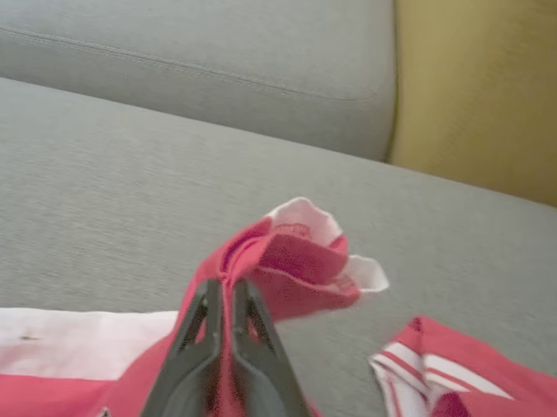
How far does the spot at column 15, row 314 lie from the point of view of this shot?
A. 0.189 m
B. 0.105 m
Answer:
A
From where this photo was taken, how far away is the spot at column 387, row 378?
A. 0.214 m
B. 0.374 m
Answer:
A
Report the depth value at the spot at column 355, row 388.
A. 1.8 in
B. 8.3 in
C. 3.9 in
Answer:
B
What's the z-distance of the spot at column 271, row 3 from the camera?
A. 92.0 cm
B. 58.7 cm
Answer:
B
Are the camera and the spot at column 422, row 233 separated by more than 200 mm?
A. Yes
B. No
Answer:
A
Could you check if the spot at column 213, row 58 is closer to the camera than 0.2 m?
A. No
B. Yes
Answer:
A
